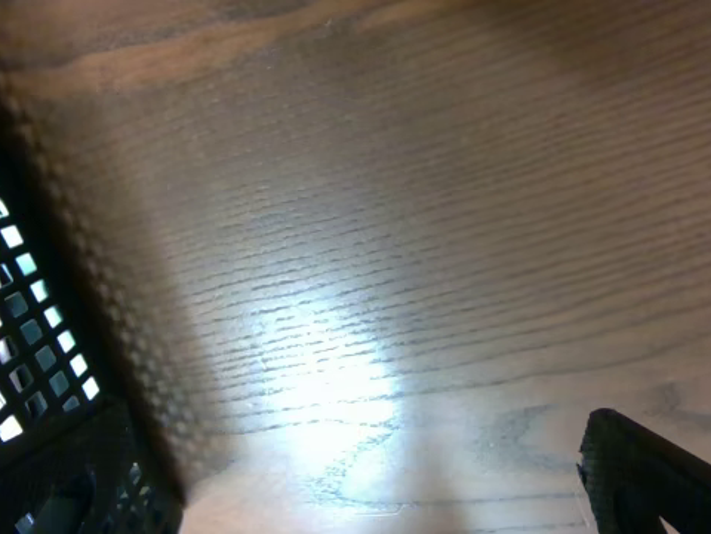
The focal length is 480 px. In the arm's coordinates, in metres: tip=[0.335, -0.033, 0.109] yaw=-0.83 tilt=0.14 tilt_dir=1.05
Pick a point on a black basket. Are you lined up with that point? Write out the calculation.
Black basket: pixel (3, 386)
Spot straight below the gripper: (366, 263)
Offset right in the image ≈ -0.127 m
Offset up in the image ≈ -0.029 m
Image right, in the arm's axes = (cos(yaw), sin(yaw)) = (cos(-0.83), sin(-0.83)) = (0.675, -0.738)
Image up, in the arm's axes = (-sin(yaw), cos(yaw)) = (0.738, 0.675)
Move = offset right * image right + offset up * image up = -0.127 * (0.675, -0.738) + (-0.029) * (0.738, 0.675) = (-0.107, 0.074) m
New position = tip + move = (0.335, -0.033) + (-0.107, 0.074) = (0.228, 0.041) m
Length of the move = sqrt((-0.107)^2 + 0.074^2) = 0.130 m
Lined up (within 0.02 m)? 0.130 >= 0.02, so no
